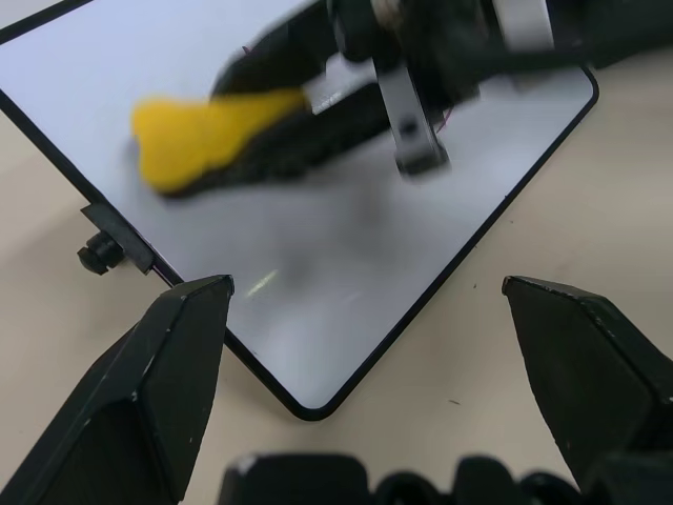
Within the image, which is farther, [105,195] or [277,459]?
[105,195]

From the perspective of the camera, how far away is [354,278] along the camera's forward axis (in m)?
0.191

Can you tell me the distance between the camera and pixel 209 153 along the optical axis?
15.7 centimetres

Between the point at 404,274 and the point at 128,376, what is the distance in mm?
155

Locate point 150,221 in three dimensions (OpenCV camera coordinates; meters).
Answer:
(-0.074, -0.013, 0.165)

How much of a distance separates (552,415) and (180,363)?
7.3cm

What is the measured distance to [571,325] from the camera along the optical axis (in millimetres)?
78

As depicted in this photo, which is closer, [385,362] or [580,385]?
[580,385]

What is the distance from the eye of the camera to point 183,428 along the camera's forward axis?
0.071 metres

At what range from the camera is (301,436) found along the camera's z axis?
0.181m

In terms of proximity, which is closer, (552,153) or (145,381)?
(145,381)

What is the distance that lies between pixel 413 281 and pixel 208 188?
0.104 metres

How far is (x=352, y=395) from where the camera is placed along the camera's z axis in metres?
0.190

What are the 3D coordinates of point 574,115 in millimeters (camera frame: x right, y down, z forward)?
(161, -94, 277)

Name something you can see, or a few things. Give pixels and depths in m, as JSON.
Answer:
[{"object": "eraser", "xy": [210, 132], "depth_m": 0.157}]

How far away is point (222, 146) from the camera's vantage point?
6.21 inches

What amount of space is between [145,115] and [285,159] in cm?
5.4

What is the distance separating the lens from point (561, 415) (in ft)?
0.263
